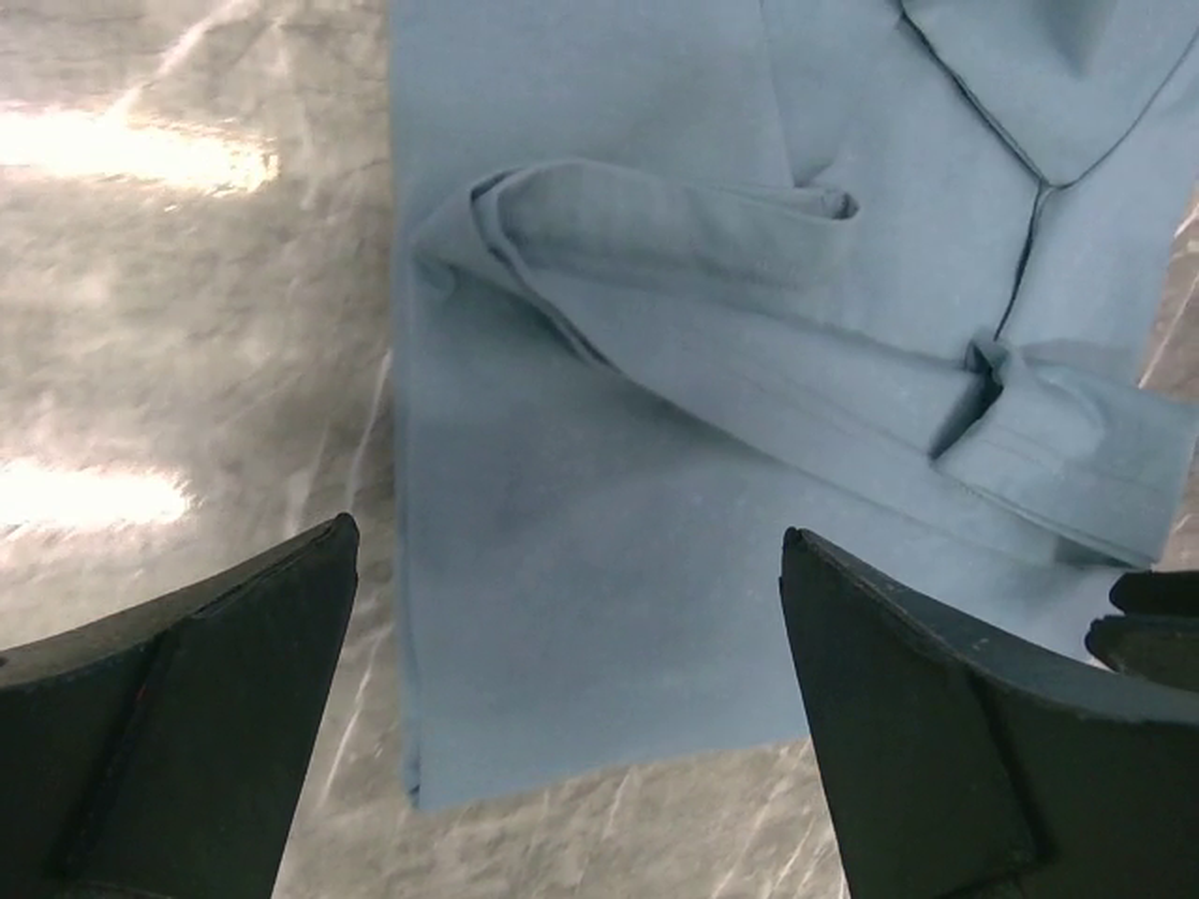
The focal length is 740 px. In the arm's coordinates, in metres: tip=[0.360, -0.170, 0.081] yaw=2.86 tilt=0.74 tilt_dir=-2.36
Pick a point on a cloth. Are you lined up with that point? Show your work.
Cloth: pixel (755, 266)
Where the gripper would land if lowered vertically: (481, 460)
Offset right in the picture ~ 0.087 m
Offset up in the picture ~ 0.054 m
Picture right, in the arm's axes = (cos(yaw), sin(yaw)) = (cos(2.86), sin(2.86)) = (-0.961, 0.278)
Picture up, in the arm's axes = (-sin(yaw), cos(yaw)) = (-0.278, -0.961)
Move = offset right * picture right + offset up * picture up = 0.087 * (-0.961, 0.278) + 0.054 * (-0.278, -0.961) = (-0.099, -0.028) m
New position = tip + move = (0.360, -0.170) + (-0.099, -0.028) = (0.261, -0.198) m
Length of the move = sqrt((-0.099)**2 + (-0.028)**2) = 0.103 m
Lined up (within 0.02 m)? 0.103 >= 0.02, so no
